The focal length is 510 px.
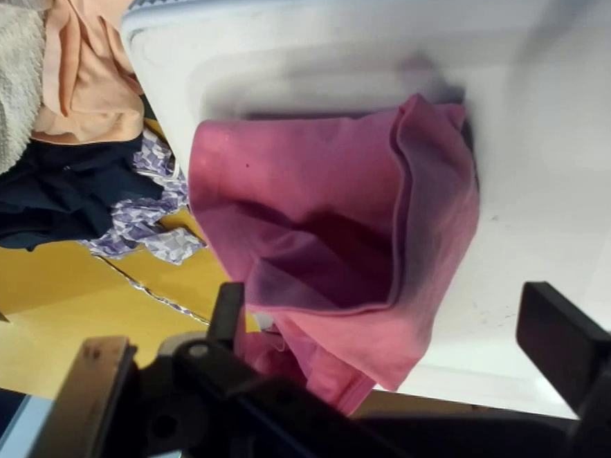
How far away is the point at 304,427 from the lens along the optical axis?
8.4cm

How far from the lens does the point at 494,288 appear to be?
328 millimetres

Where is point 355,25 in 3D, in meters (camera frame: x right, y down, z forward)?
(0.021, -0.085, 0.212)

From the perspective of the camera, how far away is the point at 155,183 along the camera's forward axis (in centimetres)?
52.7

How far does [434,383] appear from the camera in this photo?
42.2 centimetres

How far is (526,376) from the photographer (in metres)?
0.395

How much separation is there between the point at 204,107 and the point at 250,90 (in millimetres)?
28

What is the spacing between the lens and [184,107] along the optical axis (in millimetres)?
264

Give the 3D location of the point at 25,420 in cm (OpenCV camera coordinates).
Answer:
(-132.2, 90.5, 236.7)

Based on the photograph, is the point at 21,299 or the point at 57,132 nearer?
the point at 57,132

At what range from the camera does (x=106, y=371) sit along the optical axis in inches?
3.88

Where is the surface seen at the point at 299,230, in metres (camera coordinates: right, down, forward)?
(-0.003, 0.000, 0.229)

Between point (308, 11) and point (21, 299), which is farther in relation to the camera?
point (21, 299)

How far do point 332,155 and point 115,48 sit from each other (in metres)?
0.253

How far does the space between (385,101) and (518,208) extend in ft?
0.315

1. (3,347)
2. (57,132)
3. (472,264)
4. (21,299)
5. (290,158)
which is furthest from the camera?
(3,347)

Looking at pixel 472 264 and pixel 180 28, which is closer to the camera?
pixel 180 28

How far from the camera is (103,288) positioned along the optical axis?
75.1 cm

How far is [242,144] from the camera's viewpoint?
0.231 m

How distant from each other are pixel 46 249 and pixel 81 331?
0.237m

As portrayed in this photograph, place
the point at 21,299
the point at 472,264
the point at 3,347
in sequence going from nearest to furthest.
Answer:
the point at 472,264, the point at 21,299, the point at 3,347

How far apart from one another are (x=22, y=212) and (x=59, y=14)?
22.7 cm

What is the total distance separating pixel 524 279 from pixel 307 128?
0.179m
